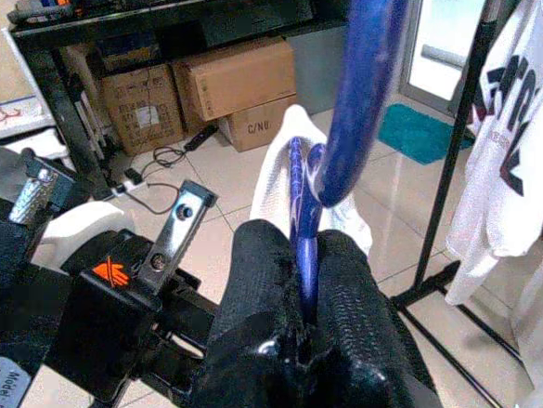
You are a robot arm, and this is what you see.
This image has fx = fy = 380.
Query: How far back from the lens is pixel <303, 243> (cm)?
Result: 7.9
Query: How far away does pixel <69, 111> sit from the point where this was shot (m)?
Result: 1.313
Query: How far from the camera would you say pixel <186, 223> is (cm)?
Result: 14.7
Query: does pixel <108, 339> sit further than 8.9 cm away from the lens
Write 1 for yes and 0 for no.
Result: 1
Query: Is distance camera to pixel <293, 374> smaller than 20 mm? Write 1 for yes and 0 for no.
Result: 0
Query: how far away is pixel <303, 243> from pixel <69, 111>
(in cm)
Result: 146.9
